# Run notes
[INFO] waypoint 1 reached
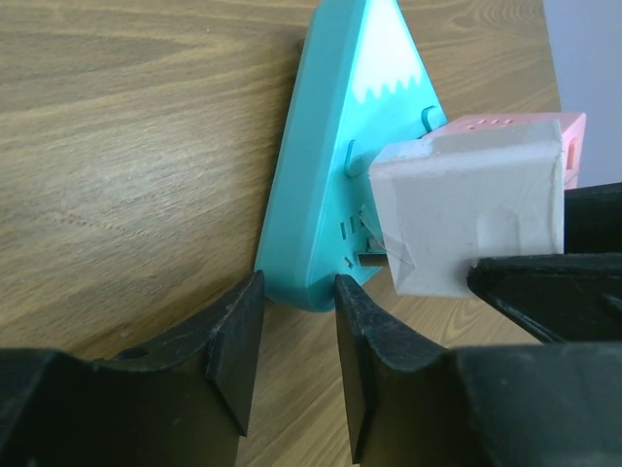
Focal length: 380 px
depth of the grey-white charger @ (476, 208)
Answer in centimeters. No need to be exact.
11
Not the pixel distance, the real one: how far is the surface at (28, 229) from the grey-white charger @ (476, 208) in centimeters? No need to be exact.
13
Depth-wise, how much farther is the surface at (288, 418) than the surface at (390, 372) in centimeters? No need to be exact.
12
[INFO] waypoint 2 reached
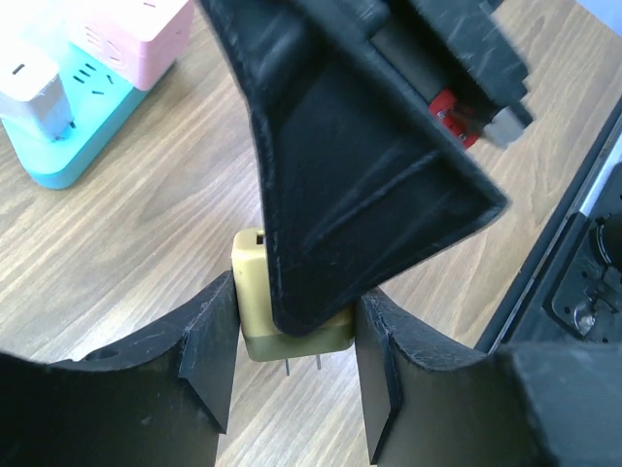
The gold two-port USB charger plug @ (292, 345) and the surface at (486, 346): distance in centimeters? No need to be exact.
22
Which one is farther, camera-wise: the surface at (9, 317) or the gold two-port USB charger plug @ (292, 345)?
surface at (9, 317)
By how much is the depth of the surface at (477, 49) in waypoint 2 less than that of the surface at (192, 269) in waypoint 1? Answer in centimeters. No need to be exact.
6
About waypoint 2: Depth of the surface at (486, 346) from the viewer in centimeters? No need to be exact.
30
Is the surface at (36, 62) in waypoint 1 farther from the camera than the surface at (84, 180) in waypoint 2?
No.
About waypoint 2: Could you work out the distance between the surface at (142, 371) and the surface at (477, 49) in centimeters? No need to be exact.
9
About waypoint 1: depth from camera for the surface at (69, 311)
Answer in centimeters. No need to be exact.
12
